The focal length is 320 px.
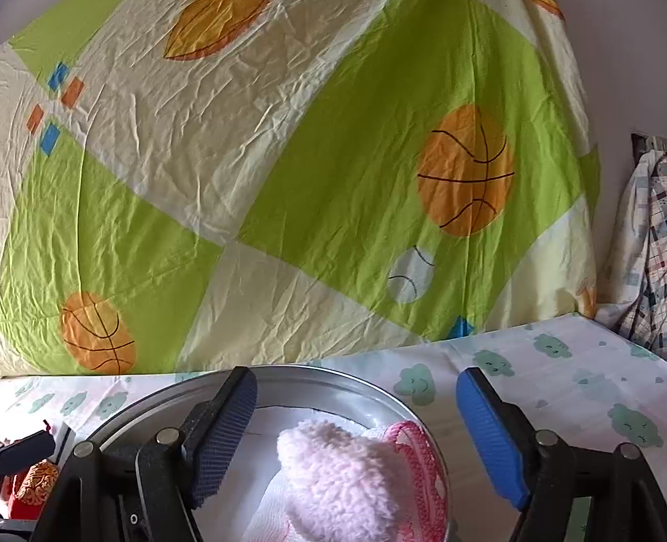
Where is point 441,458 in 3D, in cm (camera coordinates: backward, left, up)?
(-14.3, -5.6, -10.0)

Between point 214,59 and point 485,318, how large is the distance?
47.4 centimetres

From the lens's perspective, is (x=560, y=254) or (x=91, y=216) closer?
(x=91, y=216)

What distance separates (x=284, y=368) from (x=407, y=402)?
127 mm

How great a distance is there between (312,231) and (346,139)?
11.4 cm

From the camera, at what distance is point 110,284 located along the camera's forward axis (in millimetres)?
345

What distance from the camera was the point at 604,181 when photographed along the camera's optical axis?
0.37m

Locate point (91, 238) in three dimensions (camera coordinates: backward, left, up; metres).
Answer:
(-0.327, 0.314, 0.045)

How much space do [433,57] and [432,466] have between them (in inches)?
16.35

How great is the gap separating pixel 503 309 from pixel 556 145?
9.33 inches

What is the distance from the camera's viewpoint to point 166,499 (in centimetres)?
4.9

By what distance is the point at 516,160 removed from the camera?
1.123ft

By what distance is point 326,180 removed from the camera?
0.35 meters

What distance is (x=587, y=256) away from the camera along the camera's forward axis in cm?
33.1

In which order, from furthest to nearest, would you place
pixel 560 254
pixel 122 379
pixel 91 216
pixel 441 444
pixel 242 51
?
pixel 122 379, pixel 560 254, pixel 91 216, pixel 242 51, pixel 441 444

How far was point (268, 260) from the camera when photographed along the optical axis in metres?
0.38

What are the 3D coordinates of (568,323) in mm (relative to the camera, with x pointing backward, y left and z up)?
(-363, -335, -73)

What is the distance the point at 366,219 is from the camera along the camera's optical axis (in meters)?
0.37

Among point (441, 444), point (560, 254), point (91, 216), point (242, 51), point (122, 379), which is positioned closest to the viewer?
point (441, 444)

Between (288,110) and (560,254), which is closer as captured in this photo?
(288,110)

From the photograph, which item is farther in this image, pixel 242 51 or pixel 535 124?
pixel 535 124

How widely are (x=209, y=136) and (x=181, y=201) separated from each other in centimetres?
8.0

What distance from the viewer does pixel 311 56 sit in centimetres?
30.2
